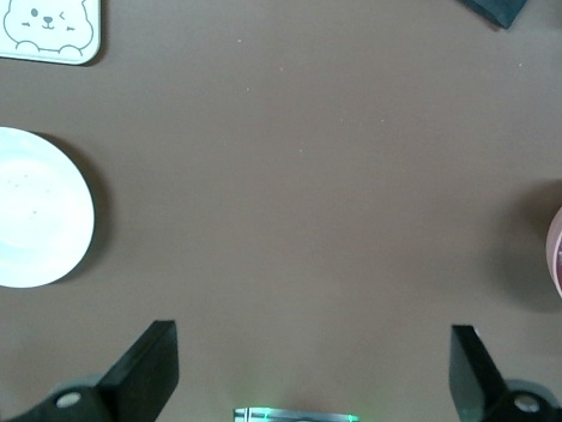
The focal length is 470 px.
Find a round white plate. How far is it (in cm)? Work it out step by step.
Location: (26, 200)
Edges: (28, 132), (28, 287)
Span in pixels = 287 - 132 = 155 px
True span ≈ 21.9 cm
Distance = focal length * true span / span in pixels = 470 * 21.9 / 155 = 66.4 cm
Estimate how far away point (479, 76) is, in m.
0.616
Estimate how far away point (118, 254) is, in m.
0.666
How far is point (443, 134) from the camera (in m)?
0.632
